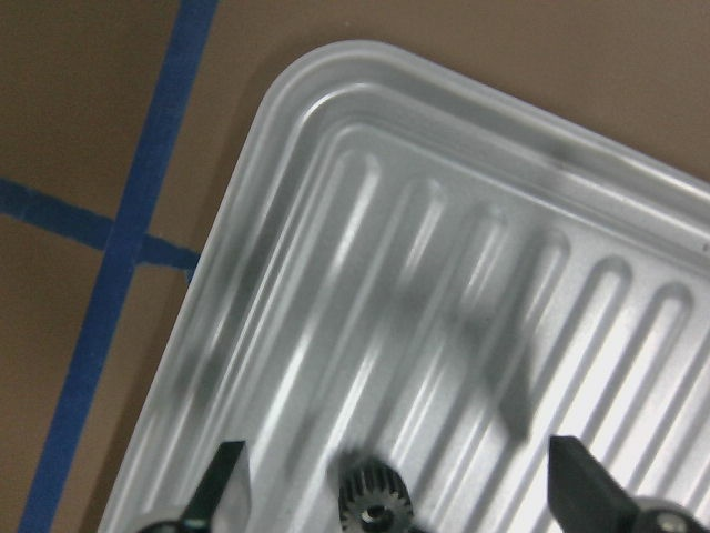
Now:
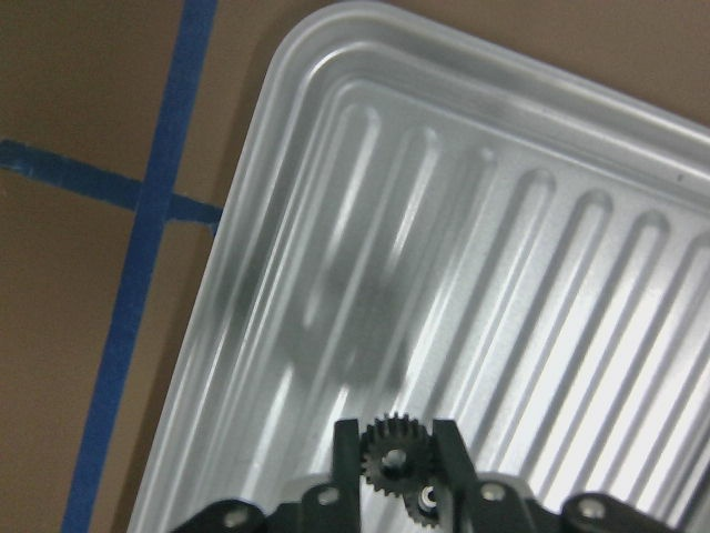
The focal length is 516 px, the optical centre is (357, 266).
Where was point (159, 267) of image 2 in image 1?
[126, 314]
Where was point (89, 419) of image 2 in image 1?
[37, 478]
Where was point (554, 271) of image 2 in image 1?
[564, 343]
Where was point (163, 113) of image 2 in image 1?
[142, 147]
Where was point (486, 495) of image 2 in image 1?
on the gripper
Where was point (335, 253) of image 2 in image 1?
[323, 310]
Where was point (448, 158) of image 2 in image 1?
[453, 213]
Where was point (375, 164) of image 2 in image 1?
[372, 215]
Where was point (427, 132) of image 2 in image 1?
[431, 184]
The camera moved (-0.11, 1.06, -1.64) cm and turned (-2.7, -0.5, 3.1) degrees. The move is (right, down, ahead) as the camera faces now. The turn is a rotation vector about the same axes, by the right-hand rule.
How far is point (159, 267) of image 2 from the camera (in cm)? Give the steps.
Match in image 1: (126, 314)
Lens distortion: small
With the camera's turn undone = (126, 314) rotated by (2.7, 0.5, -3.1) degrees = (135, 302)
Disparity in y = 302 - 267 = 35 px
Pixels from centre = 302 - 266 = 36 px
Depth = (focal length * move down - pixels from centre * move ahead) / disparity = (516 * 1.06 - 36 * (-1.64)) / 35 = (546.96 - (-59.04)) / 35 = 606 / 35 = 17.3 cm
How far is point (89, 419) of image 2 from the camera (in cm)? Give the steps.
Match in image 1: (37, 478)
Lens distortion: small
With the camera's turn undone = (37, 478) rotated by (2.7, 0.5, -3.1) degrees = (60, 465)
Disparity in y = 465 - 419 = 46 px
Pixels from centre = 465 - 266 = 199 px
Depth = (focal length * move down - pixels from centre * move ahead) / disparity = (516 * 1.06 - 199 * (-1.64)) / 46 = (546.96 - (-326.36)) / 46 = 873.32 / 46 = 19.0 cm
